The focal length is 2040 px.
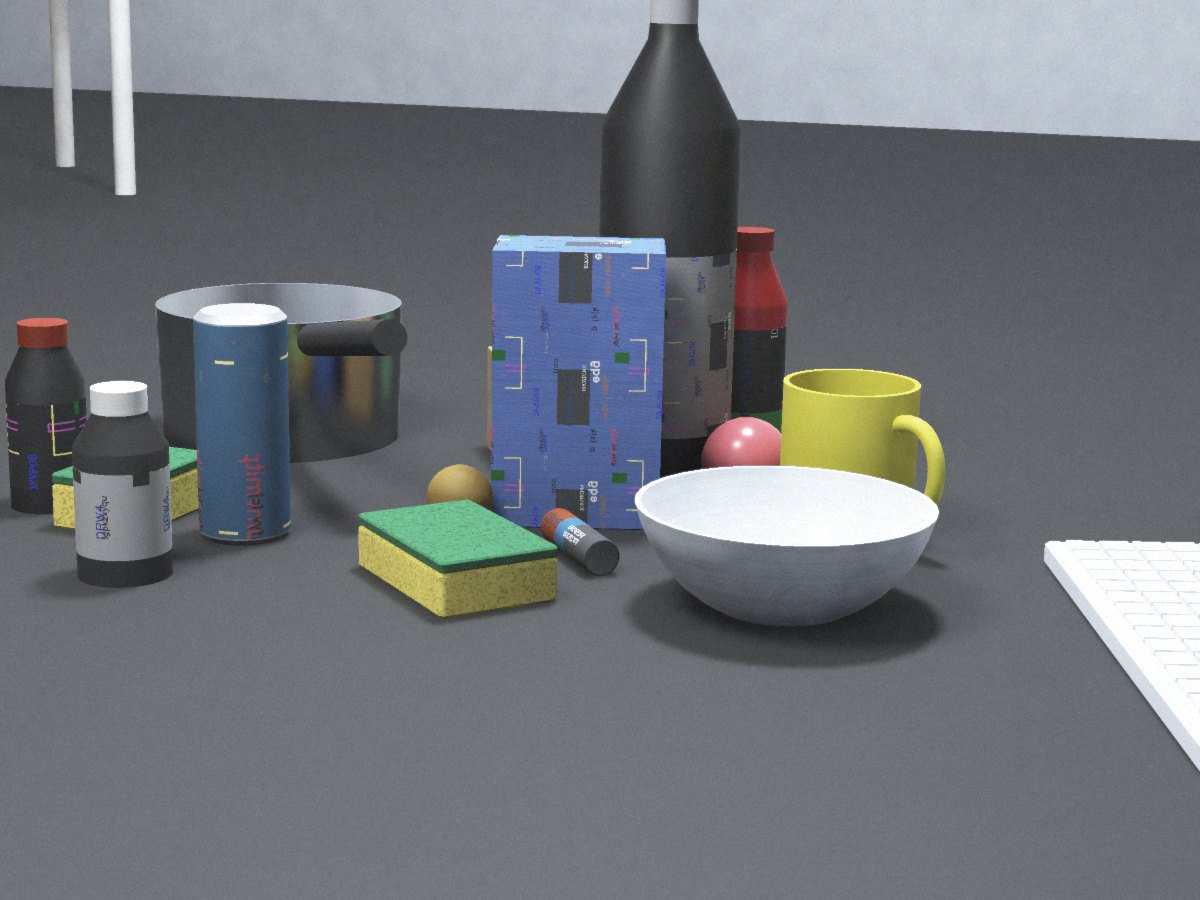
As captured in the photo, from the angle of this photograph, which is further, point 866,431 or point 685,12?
point 685,12

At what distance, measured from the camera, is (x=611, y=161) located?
4.155 feet

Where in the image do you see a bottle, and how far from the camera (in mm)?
[42,411], 1222 mm

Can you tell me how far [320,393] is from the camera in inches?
53.78

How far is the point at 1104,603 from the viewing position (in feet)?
3.481

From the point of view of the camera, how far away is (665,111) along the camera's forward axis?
1245 mm

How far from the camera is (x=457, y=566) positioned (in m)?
1.055

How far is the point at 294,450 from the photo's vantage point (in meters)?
1.370

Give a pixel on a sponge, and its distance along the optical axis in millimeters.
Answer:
(458, 558), 1059 millimeters

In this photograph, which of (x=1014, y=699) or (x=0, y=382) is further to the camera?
(x=0, y=382)

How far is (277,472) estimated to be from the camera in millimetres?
1179

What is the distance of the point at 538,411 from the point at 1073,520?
0.342m

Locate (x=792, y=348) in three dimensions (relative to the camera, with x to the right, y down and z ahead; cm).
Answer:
(17.0, -9.0, 180.2)

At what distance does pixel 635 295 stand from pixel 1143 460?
0.437 m

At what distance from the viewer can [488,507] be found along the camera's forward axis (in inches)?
47.57

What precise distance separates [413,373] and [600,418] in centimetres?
48.0

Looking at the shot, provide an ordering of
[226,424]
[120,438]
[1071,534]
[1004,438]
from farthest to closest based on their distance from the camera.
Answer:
[1004,438]
[1071,534]
[226,424]
[120,438]

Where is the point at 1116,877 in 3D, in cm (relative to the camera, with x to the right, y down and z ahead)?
(19.6, 16.3, 77.7)

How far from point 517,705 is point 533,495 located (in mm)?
297
